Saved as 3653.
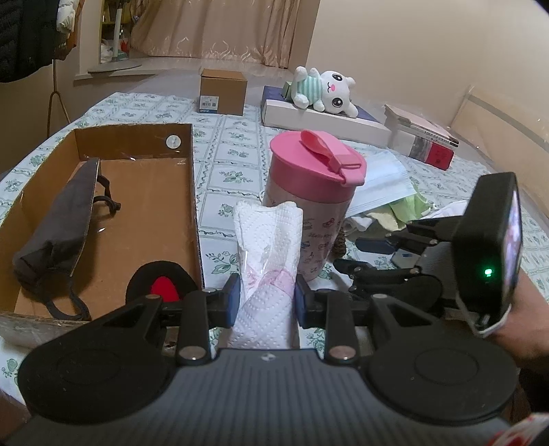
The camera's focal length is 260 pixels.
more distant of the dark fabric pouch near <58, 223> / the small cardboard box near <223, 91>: small cardboard box
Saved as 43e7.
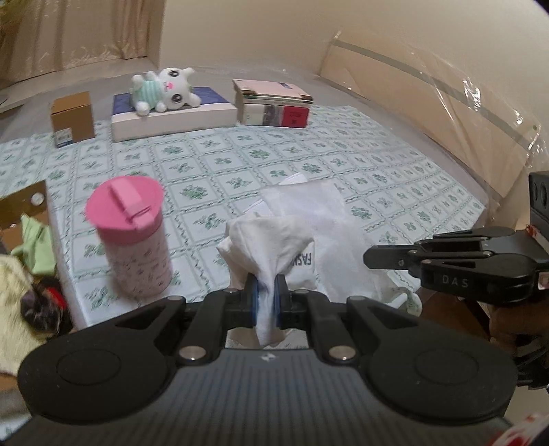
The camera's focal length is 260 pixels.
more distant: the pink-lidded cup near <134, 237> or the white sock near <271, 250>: pink-lidded cup
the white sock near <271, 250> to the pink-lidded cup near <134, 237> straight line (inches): 6.4
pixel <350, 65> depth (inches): 60.9
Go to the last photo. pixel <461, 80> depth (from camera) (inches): 37.1
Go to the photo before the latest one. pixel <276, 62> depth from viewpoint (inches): 73.1
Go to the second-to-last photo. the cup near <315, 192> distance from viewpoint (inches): 8.0
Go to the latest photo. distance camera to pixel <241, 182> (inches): 21.0
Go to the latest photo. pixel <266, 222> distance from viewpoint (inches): 6.0
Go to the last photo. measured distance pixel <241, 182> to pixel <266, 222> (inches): 15.4
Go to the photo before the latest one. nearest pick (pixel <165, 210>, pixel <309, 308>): pixel <309, 308>
